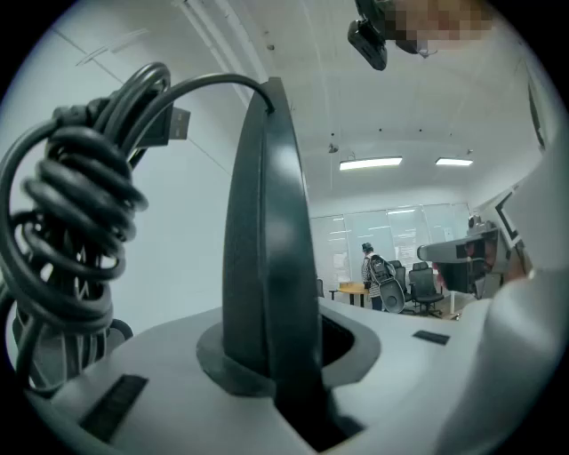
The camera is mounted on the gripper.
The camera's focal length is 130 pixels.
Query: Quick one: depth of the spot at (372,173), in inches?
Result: 128.4 inches
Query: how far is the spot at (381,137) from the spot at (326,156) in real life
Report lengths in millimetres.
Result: 1480 millimetres
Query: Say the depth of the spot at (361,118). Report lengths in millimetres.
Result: 2153 millimetres
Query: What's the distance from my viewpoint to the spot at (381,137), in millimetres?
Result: 2437 millimetres
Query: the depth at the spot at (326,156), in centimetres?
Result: 308.4 centimetres
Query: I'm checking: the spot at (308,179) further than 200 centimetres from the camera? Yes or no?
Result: yes
